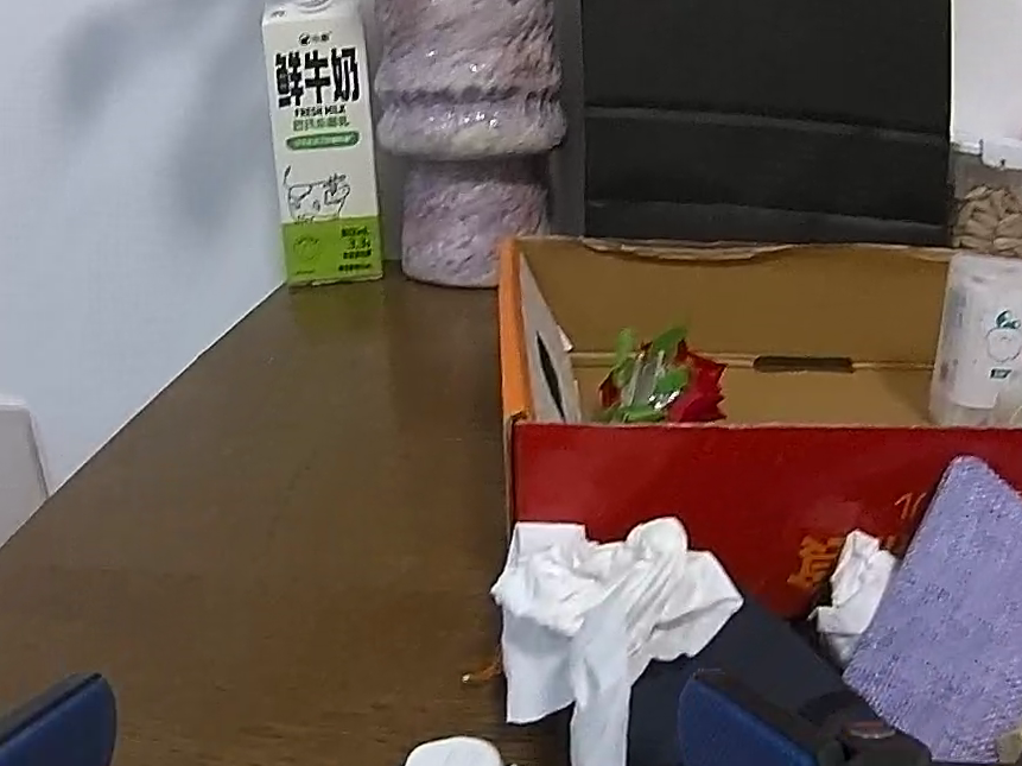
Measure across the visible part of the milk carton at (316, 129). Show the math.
Actual size ≈ 7.1 cm
Opposite edges: (273, 134), (371, 124)
Size in pixels = √((371 - 273)² + (134 - 124)²) = 99 px
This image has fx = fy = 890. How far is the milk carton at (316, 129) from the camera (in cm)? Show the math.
Depth = focal length × actual size / size in pixels = 890 × 7.1 / 99 = 63.8 cm
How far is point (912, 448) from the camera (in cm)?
22.7
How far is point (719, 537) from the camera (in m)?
0.25
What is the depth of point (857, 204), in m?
0.53
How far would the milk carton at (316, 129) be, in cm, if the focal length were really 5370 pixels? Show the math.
Depth = focal length × actual size / size in pixels = 5370 × 7.1 / 99 = 385.1 cm
